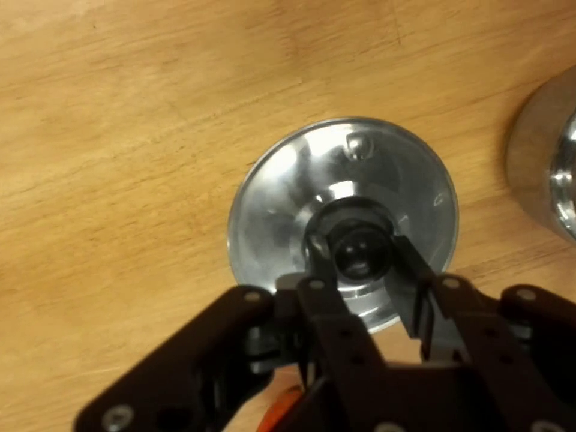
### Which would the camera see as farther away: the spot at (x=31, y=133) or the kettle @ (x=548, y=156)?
spot at (x=31, y=133)

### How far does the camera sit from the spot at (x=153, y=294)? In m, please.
0.324

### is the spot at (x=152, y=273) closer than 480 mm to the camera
yes

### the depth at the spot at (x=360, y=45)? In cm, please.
26.8

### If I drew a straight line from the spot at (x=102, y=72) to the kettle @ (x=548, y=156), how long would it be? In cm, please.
26.3

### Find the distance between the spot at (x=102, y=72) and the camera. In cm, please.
27.0

